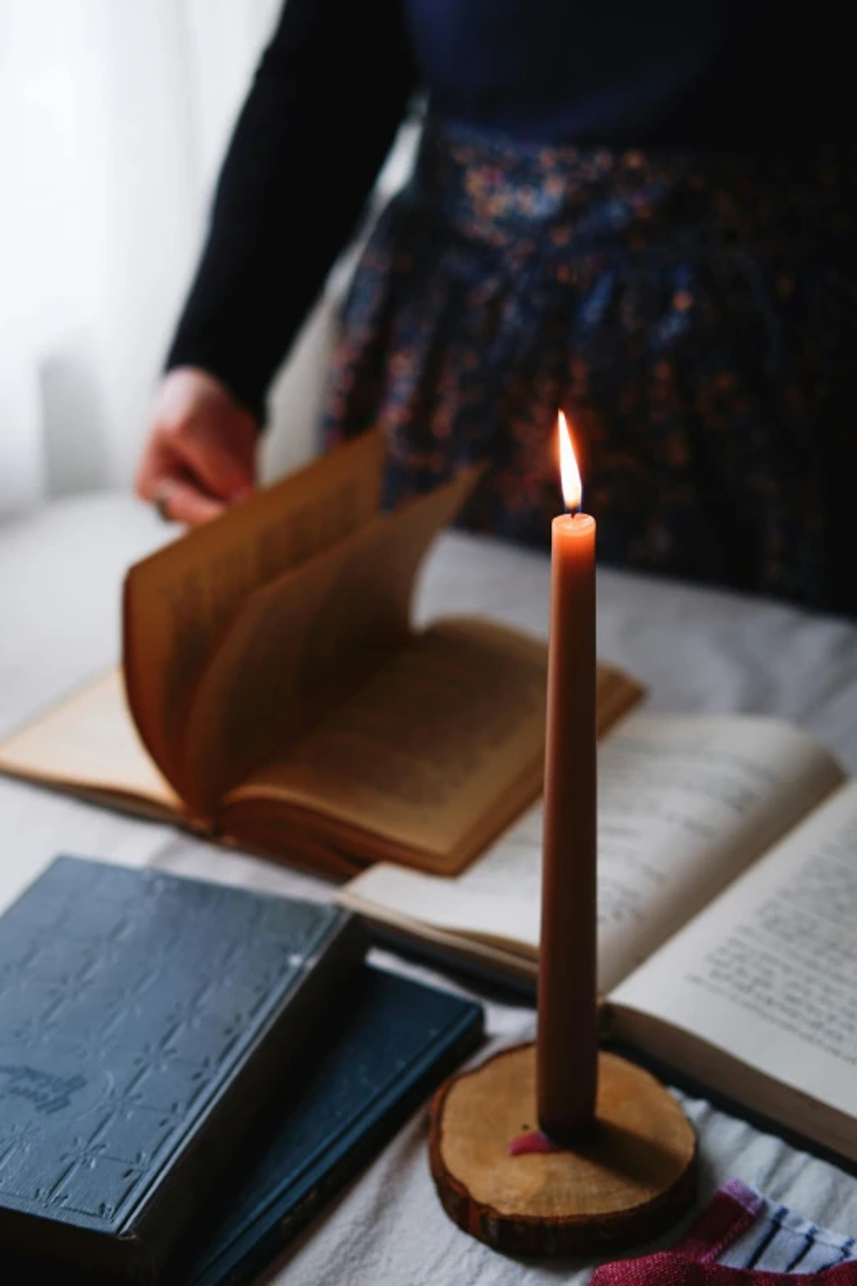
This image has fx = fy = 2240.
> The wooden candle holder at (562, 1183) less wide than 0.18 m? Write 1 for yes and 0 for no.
1
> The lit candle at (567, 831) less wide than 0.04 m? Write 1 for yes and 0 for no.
1
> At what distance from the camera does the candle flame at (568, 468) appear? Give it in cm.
77.9 cm
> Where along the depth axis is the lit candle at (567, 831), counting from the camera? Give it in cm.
80.0 cm
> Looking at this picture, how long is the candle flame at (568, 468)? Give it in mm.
35 mm
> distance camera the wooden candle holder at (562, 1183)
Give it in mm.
834 mm
